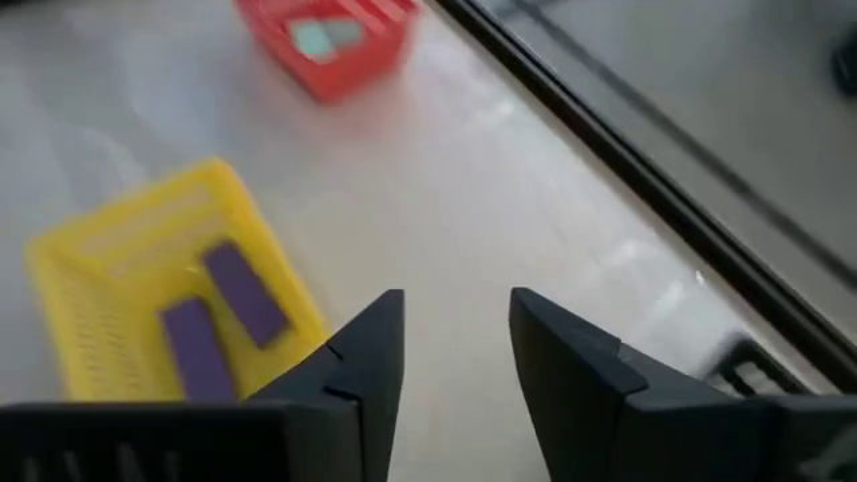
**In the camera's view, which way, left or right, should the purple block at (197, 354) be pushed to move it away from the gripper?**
Left

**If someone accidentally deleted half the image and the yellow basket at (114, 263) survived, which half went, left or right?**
Right

